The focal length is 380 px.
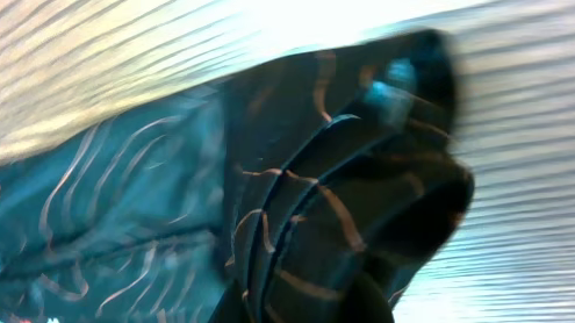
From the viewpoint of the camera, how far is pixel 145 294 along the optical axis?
238 mm

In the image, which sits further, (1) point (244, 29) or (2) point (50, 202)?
(2) point (50, 202)

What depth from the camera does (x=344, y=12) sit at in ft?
0.525

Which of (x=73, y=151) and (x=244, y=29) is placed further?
(x=73, y=151)

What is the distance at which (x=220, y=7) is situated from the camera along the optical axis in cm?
17.1

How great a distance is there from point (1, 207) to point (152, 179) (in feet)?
0.426

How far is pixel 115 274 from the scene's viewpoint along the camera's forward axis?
0.238 meters

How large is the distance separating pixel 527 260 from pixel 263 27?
0.158 meters

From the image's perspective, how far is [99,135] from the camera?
0.676ft

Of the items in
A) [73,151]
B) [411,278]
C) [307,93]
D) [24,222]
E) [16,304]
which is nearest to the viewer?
[307,93]

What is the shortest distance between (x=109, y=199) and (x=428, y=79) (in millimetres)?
178

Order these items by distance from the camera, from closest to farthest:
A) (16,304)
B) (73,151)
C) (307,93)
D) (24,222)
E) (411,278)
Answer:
(307,93), (411,278), (73,151), (24,222), (16,304)

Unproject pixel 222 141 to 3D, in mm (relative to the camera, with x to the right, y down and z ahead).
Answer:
(-33, -10, 185)

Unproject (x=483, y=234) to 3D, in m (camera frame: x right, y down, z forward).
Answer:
(0.088, 0.033, 0.176)

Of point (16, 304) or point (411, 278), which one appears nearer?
point (411, 278)

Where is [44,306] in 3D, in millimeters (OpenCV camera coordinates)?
(-183, 109, 268)

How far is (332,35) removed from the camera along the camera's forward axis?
164mm

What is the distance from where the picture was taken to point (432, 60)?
0.158 m

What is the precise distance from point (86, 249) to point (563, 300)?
0.852ft

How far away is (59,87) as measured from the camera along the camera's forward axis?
8.13 inches

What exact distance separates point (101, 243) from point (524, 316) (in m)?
0.233

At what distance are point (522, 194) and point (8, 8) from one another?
0.277 m

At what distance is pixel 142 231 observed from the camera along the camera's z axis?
217 millimetres
